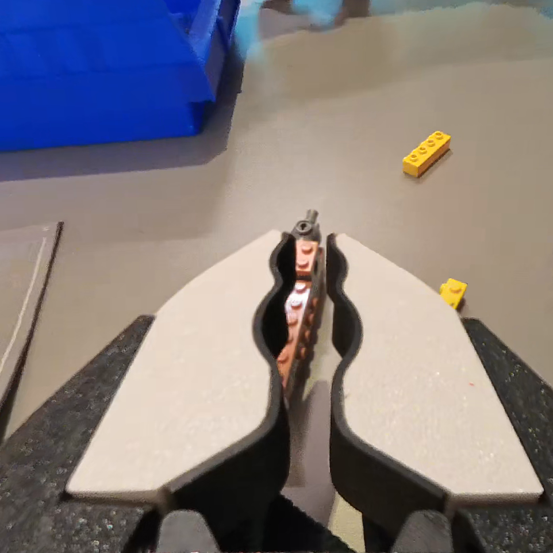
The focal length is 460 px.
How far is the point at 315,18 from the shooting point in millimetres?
391

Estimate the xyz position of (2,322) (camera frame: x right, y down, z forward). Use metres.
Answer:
(-0.129, 0.022, 0.232)

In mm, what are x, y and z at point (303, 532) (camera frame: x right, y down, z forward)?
(10, 86, 155)

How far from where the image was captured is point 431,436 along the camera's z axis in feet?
0.22

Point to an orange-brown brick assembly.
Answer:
(300, 325)

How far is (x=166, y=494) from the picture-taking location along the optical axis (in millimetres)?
63

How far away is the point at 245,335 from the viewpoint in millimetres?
89

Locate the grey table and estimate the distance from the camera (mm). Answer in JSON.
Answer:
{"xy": [536, 325], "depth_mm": 186}

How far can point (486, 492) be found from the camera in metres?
0.06

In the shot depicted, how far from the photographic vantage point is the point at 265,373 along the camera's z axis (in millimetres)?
81

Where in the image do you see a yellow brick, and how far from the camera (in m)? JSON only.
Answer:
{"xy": [425, 152], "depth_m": 0.250}

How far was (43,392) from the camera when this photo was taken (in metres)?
0.21

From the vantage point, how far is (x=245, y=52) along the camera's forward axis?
37.2cm
